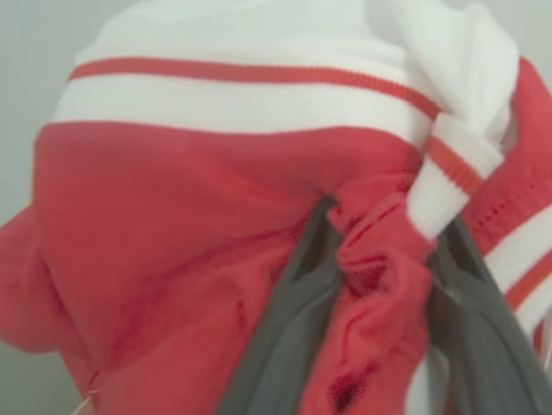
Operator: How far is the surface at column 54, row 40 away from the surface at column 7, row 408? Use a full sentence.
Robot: The real-world distance between the surface at column 54, row 40 and the surface at column 7, row 408 is approximately 12.2 inches.
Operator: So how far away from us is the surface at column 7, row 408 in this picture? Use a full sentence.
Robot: The estimated depth of the surface at column 7, row 408 from the camera is 14.5 inches.
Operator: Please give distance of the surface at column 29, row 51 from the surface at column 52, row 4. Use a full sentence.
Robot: Measured in 3D, the distance from the surface at column 29, row 51 to the surface at column 52, row 4 is 2.0 inches.
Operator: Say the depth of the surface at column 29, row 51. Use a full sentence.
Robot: The surface at column 29, row 51 is at a depth of 19.2 inches.
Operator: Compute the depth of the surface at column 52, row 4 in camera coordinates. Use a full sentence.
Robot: The depth of the surface at column 52, row 4 is 18.3 inches.
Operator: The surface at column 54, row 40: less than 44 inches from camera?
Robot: yep
